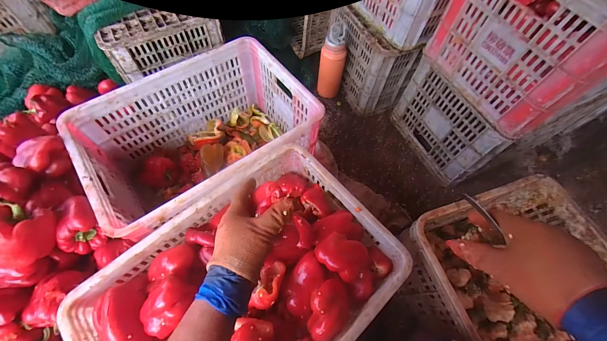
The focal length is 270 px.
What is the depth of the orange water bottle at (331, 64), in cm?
92.5
